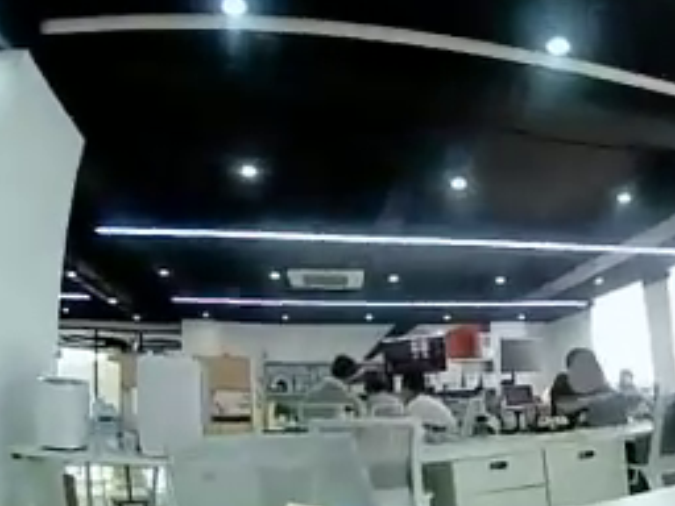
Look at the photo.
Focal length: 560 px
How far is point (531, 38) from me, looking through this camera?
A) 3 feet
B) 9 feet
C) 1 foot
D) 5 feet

B) 9 feet

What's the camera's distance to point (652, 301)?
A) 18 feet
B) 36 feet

A) 18 feet

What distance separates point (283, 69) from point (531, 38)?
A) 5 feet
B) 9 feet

A) 5 feet

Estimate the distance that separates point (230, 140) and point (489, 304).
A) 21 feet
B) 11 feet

B) 11 feet

